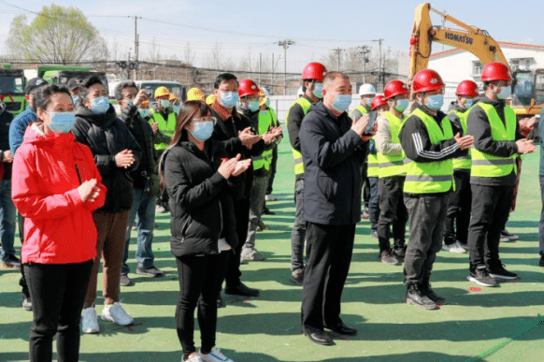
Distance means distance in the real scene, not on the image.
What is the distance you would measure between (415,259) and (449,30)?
13866mm

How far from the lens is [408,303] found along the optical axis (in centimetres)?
545

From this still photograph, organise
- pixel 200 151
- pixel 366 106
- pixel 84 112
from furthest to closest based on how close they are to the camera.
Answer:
1. pixel 366 106
2. pixel 84 112
3. pixel 200 151

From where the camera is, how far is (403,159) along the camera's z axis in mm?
6968

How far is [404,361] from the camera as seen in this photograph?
4220 millimetres

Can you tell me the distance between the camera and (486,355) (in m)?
4.35

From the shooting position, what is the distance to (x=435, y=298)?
5482 millimetres

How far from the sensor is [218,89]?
214 inches

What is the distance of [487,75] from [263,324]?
10.3 ft

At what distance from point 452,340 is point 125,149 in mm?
2788

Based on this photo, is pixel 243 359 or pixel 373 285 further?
pixel 373 285

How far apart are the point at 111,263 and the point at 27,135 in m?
1.73

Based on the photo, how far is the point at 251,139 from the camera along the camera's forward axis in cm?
487

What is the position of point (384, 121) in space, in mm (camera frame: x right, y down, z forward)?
(1234, -664, 6997)

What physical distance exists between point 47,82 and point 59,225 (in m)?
1.25

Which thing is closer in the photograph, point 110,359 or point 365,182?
point 110,359

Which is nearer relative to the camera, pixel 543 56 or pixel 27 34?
pixel 543 56

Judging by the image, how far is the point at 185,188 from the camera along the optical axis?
370 centimetres

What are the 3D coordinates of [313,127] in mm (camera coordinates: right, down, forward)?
(285, -372, 4366)

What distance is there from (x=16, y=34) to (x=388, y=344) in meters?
58.1

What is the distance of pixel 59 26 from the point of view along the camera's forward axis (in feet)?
180

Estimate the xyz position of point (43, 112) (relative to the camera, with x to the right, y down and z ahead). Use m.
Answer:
(-1.27, -0.38, 3.35)

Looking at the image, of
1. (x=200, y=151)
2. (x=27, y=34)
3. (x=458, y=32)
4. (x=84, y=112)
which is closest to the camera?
(x=200, y=151)
